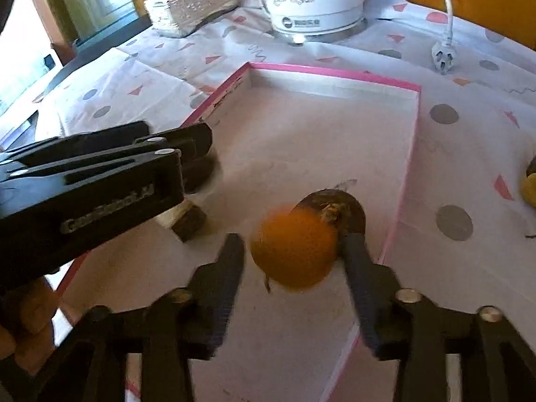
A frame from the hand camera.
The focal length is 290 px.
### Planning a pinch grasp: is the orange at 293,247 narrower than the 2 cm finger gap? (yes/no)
No

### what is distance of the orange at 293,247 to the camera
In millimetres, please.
106 mm

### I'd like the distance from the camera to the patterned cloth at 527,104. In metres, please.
0.237 m

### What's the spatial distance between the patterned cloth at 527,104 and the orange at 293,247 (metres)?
0.307 m

